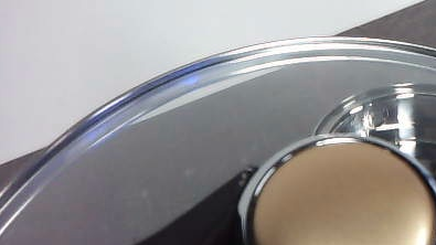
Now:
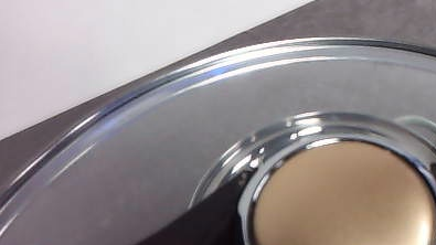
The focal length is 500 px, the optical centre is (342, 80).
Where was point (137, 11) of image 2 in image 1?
[272, 5]
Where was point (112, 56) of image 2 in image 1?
[250, 41]
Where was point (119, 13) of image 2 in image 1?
[259, 6]
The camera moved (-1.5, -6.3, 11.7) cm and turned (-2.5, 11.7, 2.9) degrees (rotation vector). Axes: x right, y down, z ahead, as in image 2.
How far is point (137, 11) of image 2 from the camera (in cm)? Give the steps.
In image 1: (272, 5)
Lens distortion: small
With the camera's turn undone = (272, 5) rotated by (2.5, -11.7, -2.9) degrees = (158, -16)
Shift in y = -16 - 11 = -27 px
Pixels from centre = -16 - 80 = -96 px
Depth = (focal length × move down - pixels from centre × move ahead) / shift = (500 × (-6.3) - (-96) × 11.7) / (-27) = (-3150 - (-1123.2)) / (-27) = -2026.8 / (-27) = 75.1 cm
